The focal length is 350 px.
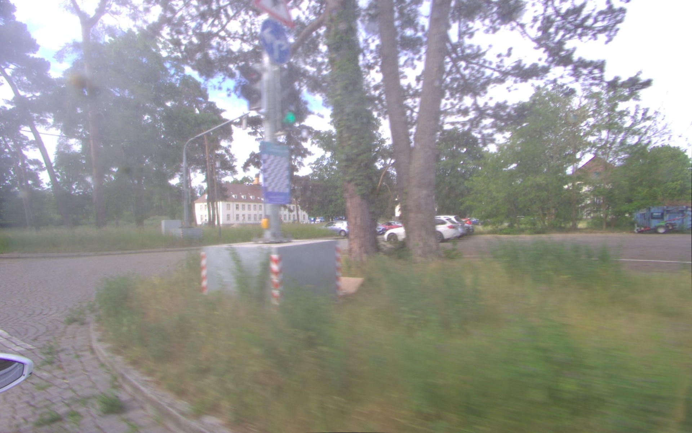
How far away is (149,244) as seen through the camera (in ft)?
69.2

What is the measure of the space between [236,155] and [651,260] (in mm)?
59745

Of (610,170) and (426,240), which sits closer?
(426,240)

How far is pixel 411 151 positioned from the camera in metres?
8.41

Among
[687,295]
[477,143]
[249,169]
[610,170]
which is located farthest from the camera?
[249,169]

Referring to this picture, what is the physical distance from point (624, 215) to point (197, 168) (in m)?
61.9

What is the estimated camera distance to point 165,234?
22.0 metres

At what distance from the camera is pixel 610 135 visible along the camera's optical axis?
25106 mm

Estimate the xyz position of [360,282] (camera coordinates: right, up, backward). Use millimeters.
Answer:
(260, -1022, -6316)

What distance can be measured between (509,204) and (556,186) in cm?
452

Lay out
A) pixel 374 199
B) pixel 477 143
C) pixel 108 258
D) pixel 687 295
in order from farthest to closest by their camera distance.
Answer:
pixel 108 258
pixel 477 143
pixel 374 199
pixel 687 295

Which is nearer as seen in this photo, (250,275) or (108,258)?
(250,275)

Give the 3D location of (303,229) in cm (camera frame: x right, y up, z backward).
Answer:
(-355, -51, -2911)

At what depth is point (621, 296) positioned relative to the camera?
15.3ft

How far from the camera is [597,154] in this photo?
22900mm

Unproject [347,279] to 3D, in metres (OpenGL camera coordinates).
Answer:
(0.03, -1.00, -6.51)

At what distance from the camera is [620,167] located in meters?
22.2

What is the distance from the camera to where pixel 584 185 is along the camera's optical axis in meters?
23.1

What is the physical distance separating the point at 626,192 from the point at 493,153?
26.3 feet

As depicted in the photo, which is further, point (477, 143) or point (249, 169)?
point (249, 169)

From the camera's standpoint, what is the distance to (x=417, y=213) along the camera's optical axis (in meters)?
7.98

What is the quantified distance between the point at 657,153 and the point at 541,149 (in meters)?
6.12

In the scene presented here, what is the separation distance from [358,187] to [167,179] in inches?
1263
